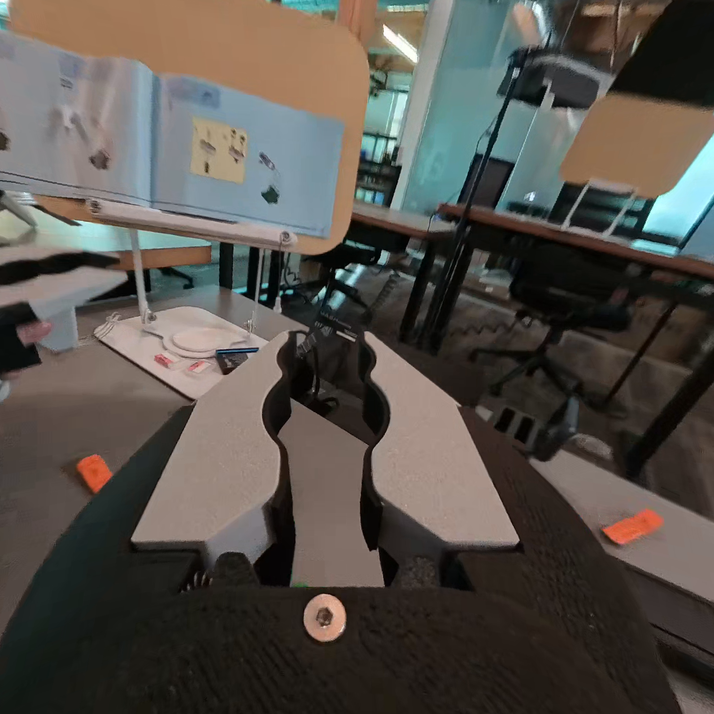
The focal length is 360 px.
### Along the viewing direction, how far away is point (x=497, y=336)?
292.9 centimeters from the camera.

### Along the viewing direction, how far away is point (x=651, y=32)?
97.8 centimeters from the camera.

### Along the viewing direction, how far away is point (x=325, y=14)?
426.7 centimeters from the camera.

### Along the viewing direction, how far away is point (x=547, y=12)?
311.4 centimeters from the camera.

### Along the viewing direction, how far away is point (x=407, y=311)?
205.9 centimeters from the camera.

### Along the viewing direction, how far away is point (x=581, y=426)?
195.3 centimeters from the camera.

